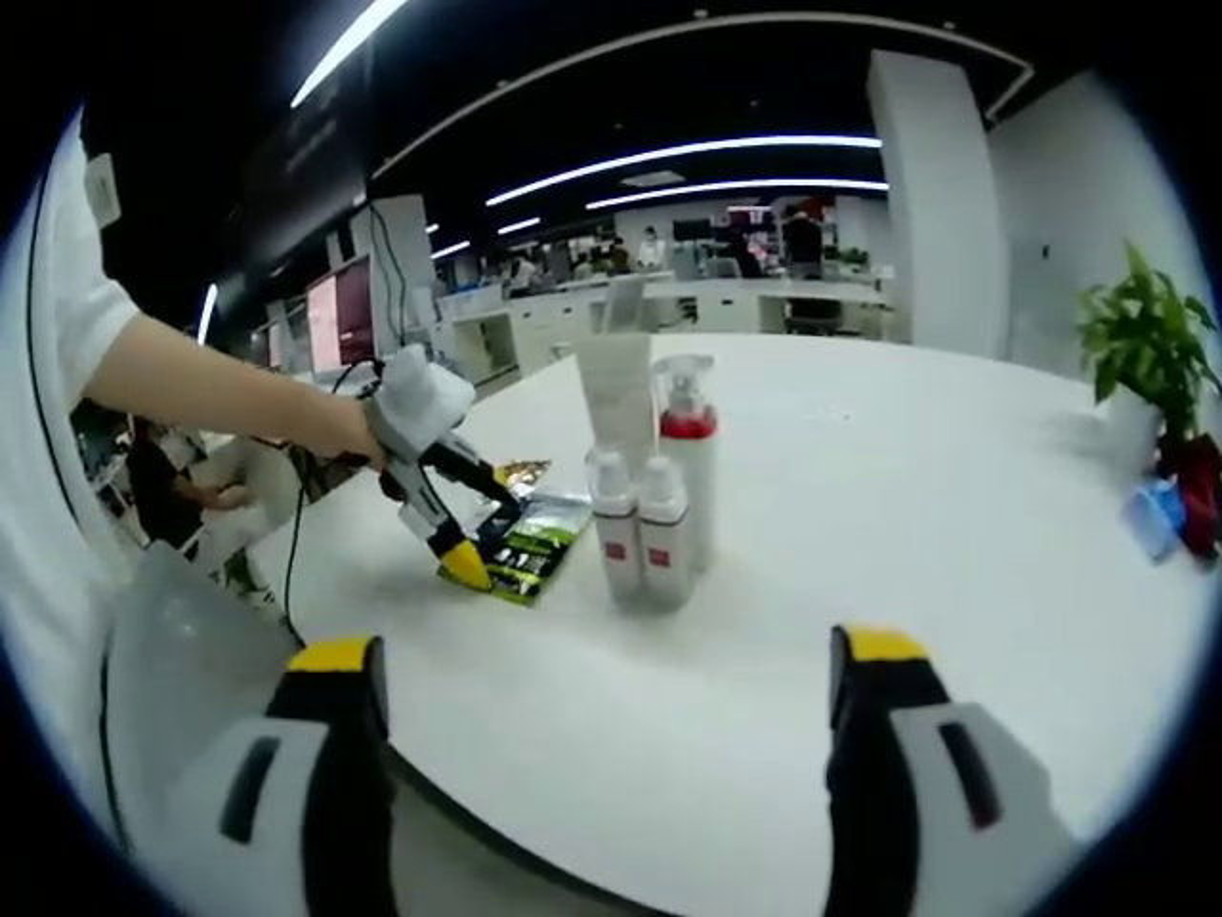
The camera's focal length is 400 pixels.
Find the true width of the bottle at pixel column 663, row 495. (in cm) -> roughly 3.1 cm
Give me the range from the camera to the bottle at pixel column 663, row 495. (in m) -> roughly 0.241 m
